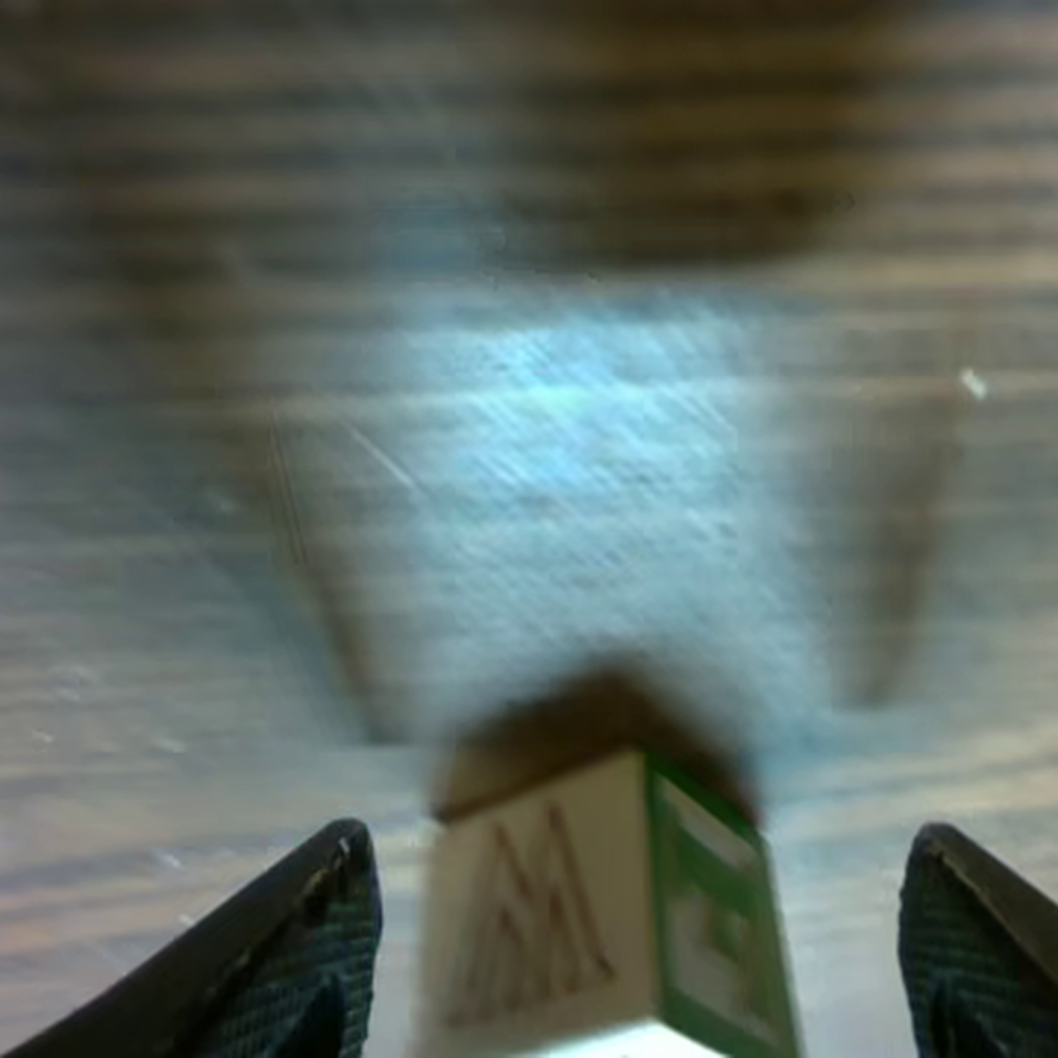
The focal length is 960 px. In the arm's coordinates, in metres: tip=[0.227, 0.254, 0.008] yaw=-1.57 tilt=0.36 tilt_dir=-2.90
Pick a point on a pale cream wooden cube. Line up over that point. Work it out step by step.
Pale cream wooden cube: pixel (601, 938)
Spot straight below the gripper: (632, 875)
Offset right in the image ≈ -0.004 m
Offset up in the image ≈ 0.000 m
Image right, in the arm's axes = (cos(yaw), sin(yaw)) = (cos(-1.57), sin(-1.57)) = (0.001, -1.000)
Image up, in the arm's axes = (-sin(yaw), cos(yaw)) = (1.000, 0.001)
Move = offset right × image right + offset up × image up = -0.004 × (0.001, -1.000) + 0.000 × (1.000, 0.001) = (0.000, 0.004) m
Target = tip + move = (0.227, 0.254) + (0.000, 0.004) = (0.227, 0.258) m
Length of the move = √(0.000² + 0.004²) = 0.004 m
Already lined up (within 0.02 m)? 0.004 < 0.02, so yes
